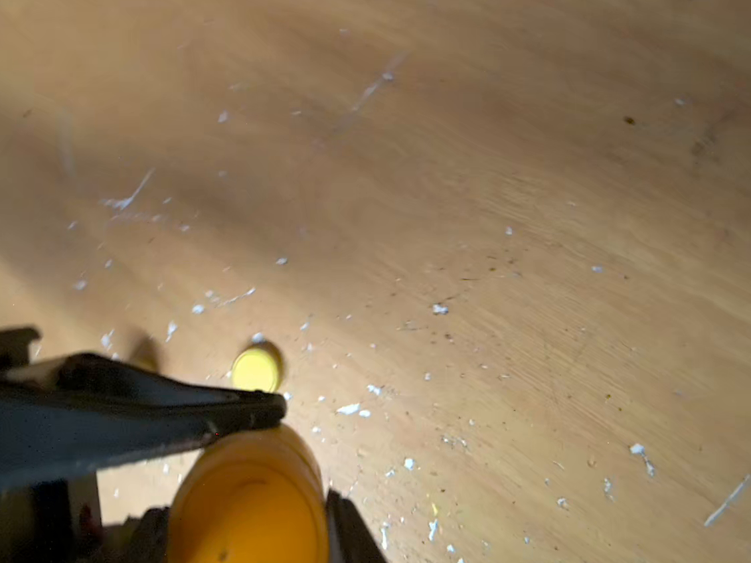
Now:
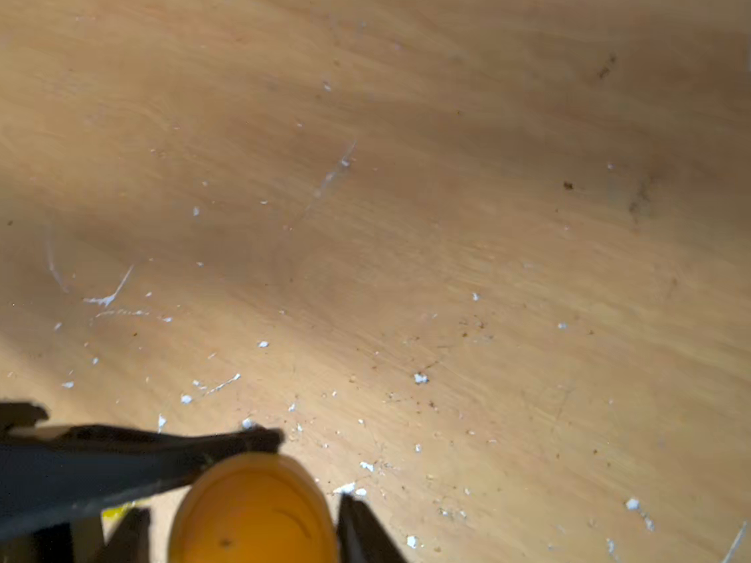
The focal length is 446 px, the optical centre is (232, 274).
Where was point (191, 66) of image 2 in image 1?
out of view
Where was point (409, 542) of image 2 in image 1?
[406, 464]
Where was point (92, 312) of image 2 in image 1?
[108, 214]
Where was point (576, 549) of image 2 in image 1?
[571, 485]
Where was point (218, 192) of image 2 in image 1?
[248, 98]
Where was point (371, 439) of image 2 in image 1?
[381, 364]
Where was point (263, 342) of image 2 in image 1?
[281, 260]
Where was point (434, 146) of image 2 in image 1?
[489, 64]
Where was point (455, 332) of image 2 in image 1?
[482, 265]
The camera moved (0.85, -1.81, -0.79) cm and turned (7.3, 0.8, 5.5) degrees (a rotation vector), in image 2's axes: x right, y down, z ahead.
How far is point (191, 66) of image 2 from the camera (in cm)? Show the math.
In image 1: out of view, so can't triangulate
Estimated depth: about 35.4 cm
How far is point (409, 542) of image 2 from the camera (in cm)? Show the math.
In image 1: (406, 464)
Lens distortion: small, but non-square pixels can throw off triangulation
Estimated depth: about 26.8 cm
